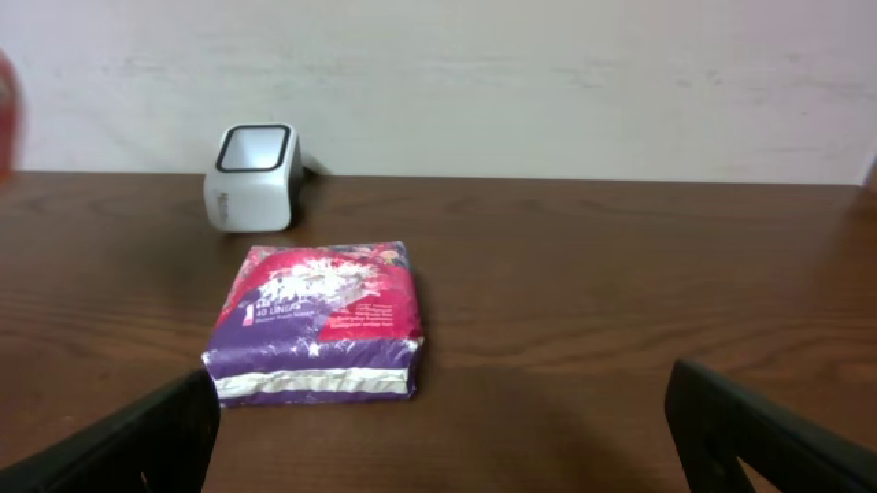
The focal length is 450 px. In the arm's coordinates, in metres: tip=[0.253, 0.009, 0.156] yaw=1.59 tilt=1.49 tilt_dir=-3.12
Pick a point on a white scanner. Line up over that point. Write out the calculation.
White scanner: at (254, 177)
Going straight down, the gripper lands: below the image
Offset right in the image ≈ -0.188 m
Offset up in the image ≈ 0.366 m
Image right, in the arm's axes = (cos(yaw), sin(yaw)) = (cos(1.59), sin(1.59)) = (-0.019, 1.000)
Image up, in the arm's axes = (-sin(yaw), cos(yaw)) = (-1.000, -0.019)
Move = offset right × image right + offset up × image up = -0.188 × (-0.019, 1.000) + 0.366 × (-1.000, -0.019) = (-0.362, -0.195) m
New position = tip + move = (0.253, 0.009) + (-0.362, -0.195) = (-0.109, -0.186) m
Distance to move = √((-0.362)² + (-0.195)²) = 0.411 m
Lined up already (within 0.02 m)? 0.411 ≥ 0.02, so no
